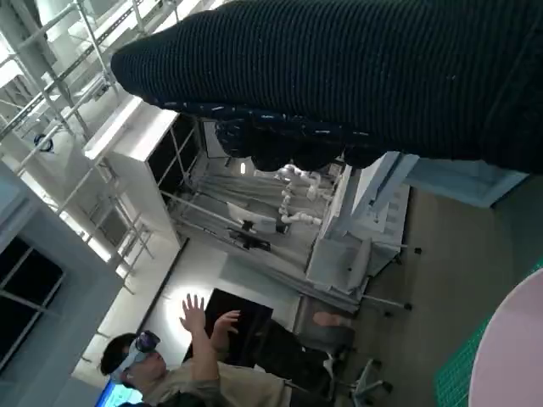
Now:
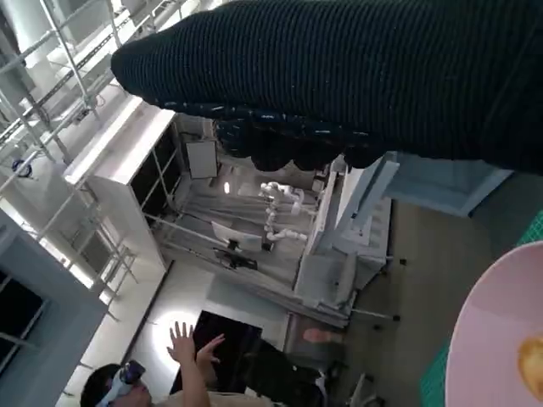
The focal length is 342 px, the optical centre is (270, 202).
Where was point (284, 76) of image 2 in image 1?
moved
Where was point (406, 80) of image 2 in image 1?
on the gripper
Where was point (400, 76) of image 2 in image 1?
on the gripper
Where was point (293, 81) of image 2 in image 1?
moved
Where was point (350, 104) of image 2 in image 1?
on the gripper
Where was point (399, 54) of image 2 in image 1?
on the gripper
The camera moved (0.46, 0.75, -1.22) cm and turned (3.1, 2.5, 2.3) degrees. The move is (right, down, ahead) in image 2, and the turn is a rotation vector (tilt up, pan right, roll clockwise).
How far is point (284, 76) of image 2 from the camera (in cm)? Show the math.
Same point in image 1: it moved, so can't triangulate
Depth ~ 7.7 cm
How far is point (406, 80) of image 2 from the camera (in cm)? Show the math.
Same point in image 1: it moves with the camera, so can't triangulate
Depth ~ 6.9 cm
